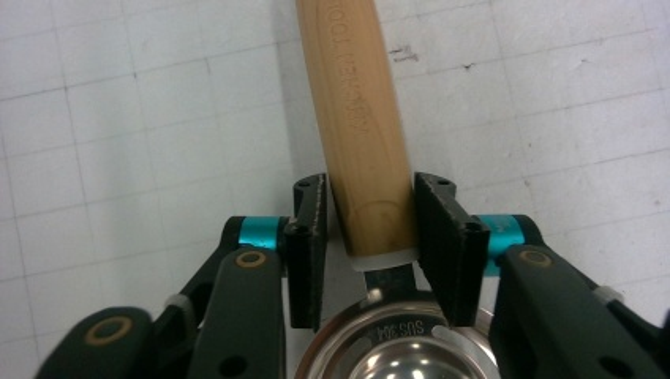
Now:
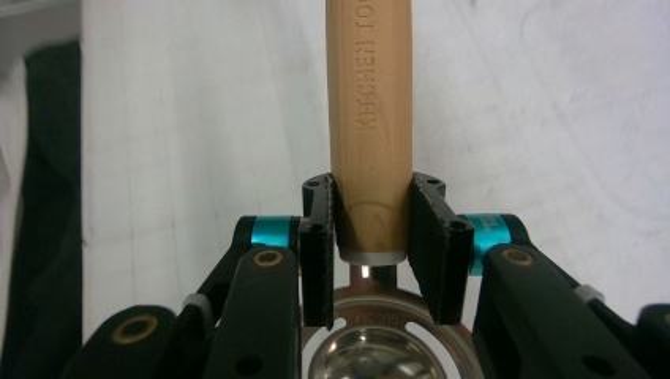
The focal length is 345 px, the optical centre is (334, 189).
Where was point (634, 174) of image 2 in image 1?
out of view
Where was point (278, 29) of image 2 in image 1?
out of view
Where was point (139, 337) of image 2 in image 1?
on the gripper
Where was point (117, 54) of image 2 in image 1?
out of view
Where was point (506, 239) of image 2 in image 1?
on the gripper
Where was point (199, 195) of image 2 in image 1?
[106, 40]
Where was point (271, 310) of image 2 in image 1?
on the gripper
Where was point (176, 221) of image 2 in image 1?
[69, 83]
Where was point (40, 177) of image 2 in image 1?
out of view
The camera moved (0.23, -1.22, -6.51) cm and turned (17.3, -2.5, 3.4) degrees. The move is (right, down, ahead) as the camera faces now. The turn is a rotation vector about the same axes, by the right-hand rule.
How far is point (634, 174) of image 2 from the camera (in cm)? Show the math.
In image 1: out of view, so can't triangulate
Depth by eye: about 17.8 cm
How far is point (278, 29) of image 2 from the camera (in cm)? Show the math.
In image 1: out of view, so can't triangulate
Depth by eye: about 22.6 cm
